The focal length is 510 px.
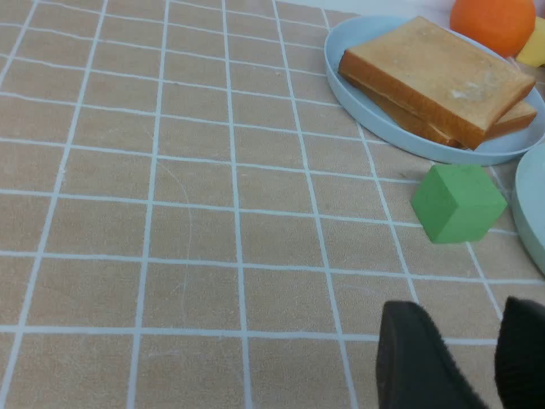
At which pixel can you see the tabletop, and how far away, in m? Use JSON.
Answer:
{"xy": [125, 226], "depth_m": 0.257}

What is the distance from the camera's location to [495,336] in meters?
0.114

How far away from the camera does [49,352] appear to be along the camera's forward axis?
0.668 ft

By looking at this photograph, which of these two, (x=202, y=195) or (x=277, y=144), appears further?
(x=277, y=144)

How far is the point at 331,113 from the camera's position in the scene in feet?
1.232

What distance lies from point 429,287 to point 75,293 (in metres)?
0.179

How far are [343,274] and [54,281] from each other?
5.52 inches

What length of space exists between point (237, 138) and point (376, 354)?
160 mm

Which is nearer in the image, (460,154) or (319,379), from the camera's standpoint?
(319,379)

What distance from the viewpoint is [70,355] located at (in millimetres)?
205

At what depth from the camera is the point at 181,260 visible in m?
0.250

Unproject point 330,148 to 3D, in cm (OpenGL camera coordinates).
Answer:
(3.9, 3.7, -34.4)

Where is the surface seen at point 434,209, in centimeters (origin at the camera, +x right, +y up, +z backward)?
(9.4, -0.3, -30.1)

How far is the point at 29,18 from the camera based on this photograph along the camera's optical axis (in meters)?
0.370

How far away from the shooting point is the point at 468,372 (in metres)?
0.245

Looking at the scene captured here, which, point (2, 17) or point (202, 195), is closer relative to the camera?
point (202, 195)

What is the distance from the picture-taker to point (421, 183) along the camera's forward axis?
341 mm

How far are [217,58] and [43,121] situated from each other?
0.474 ft
